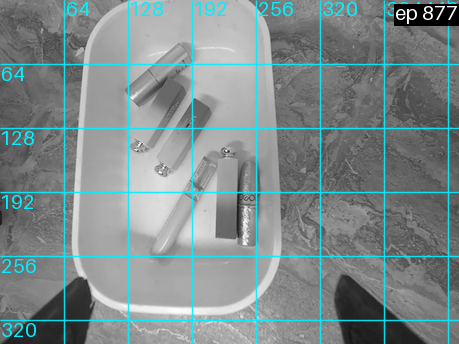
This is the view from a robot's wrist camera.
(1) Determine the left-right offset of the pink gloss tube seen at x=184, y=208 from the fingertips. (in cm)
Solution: Should be 3.3 centimeters to the left.
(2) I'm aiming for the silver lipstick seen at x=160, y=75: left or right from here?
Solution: left
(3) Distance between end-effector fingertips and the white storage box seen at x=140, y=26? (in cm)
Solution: About 24.2 centimeters from the white storage box seen at x=140, y=26.
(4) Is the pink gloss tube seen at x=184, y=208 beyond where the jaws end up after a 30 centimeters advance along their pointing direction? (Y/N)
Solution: N.
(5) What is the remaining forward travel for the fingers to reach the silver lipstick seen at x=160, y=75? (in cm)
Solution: Roughly 20.8 centimeters ahead of the tips.
